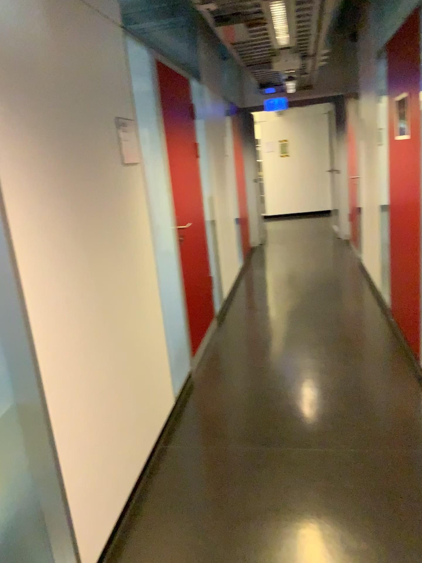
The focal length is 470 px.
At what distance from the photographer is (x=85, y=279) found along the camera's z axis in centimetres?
184

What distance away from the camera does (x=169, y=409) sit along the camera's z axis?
284 cm

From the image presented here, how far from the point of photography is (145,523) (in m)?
1.99

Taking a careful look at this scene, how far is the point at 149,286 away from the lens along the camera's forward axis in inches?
103

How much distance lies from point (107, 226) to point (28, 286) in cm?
70

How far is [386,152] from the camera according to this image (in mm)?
3248

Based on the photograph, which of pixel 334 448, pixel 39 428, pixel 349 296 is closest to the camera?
pixel 39 428

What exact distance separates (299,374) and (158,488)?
1321 millimetres

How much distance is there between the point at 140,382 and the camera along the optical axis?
2.38m

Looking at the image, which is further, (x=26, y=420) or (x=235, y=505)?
(x=235, y=505)

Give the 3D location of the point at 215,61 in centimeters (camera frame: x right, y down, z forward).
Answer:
(5, -217, 477)

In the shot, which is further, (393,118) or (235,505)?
(393,118)

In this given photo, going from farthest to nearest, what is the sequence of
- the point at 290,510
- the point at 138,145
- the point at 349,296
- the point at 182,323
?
the point at 349,296
the point at 182,323
the point at 138,145
the point at 290,510

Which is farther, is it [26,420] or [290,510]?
[290,510]

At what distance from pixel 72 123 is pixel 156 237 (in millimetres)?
1114

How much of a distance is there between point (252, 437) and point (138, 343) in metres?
0.80

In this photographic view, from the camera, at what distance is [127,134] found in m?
2.39

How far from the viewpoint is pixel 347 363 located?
3.24 metres

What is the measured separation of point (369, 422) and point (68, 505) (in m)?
1.64

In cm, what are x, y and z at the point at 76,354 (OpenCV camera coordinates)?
(-49, 29, 173)

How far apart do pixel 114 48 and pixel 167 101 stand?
0.95 metres

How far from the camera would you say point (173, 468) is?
2318 millimetres

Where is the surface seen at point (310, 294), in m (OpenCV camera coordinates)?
(1.02, 0.20, 4.81)
